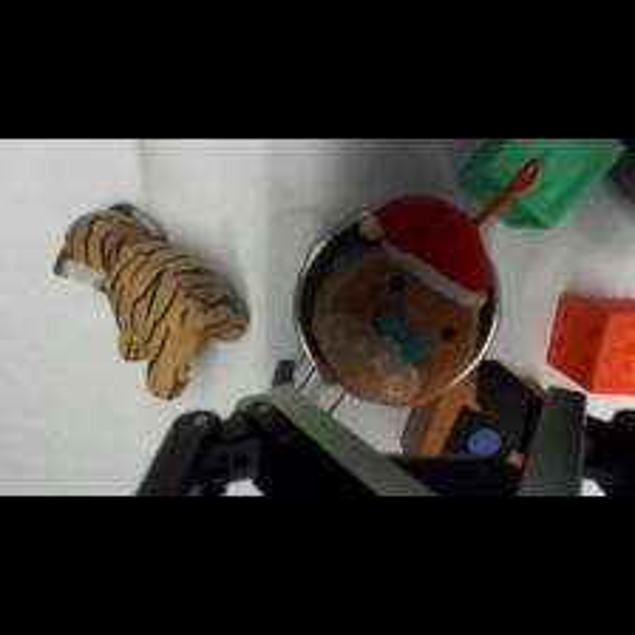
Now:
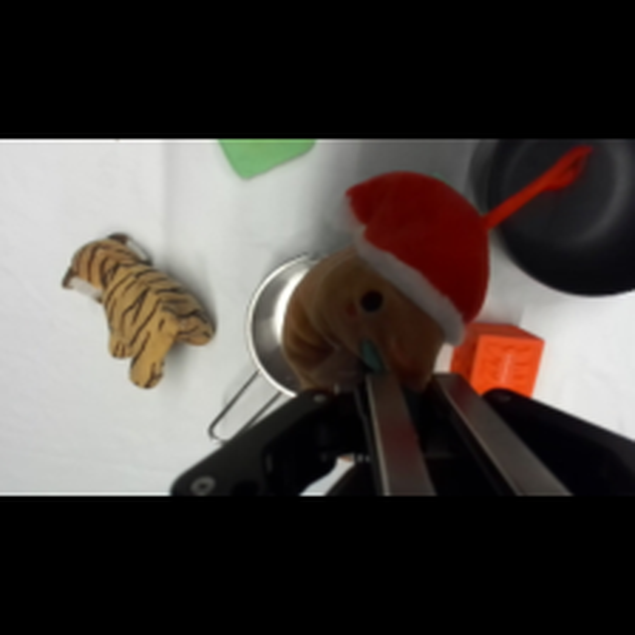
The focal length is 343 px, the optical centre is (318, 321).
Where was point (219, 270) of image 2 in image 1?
[250, 245]
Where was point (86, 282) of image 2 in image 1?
[84, 265]
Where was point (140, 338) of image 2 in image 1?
[157, 336]
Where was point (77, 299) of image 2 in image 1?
[75, 287]
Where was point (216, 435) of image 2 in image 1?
hidden
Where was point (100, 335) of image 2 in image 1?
[108, 333]
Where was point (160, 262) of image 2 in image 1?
[175, 237]
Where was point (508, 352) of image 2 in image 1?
out of view
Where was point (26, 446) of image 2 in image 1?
[34, 465]
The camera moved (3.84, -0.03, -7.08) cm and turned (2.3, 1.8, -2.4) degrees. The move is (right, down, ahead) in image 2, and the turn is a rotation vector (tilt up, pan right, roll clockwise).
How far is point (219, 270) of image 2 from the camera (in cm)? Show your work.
In image 1: (250, 245)
Lens distortion: small
Corrected for the turn = (250, 245) rotated by (-2.3, -1.8, 2.4) degrees = (242, 256)
Shift in x = 242 - 219 = 23 px
Pixels from centre = 242 - 318 = -76 px
Depth = (focal length · move right - pixels from centre · move ahead) / shift = (343 · 3.84 - (-76) · (-7.08)) / 23 = (1317.12 - 538.08) / 23 = 779.04 / 23 = 33.9 cm
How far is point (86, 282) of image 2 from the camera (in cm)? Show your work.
In image 1: (84, 265)
Lens distortion: small
Corrected for the turn = (84, 265) rotated by (-2.3, -1.8, 2.4) degrees = (72, 268)
Shift in x = 72 - 86 = -14 px
Pixels from centre = 72 - 318 = -246 px
Depth = (focal length · move right - pixels from centre · move ahead) / shift = (343 · 3.84 - (-246) · (-7.08)) / (-14) = (1317.12 - 1741.68) / (-14) = -424.56 / (-14) = 30.3 cm
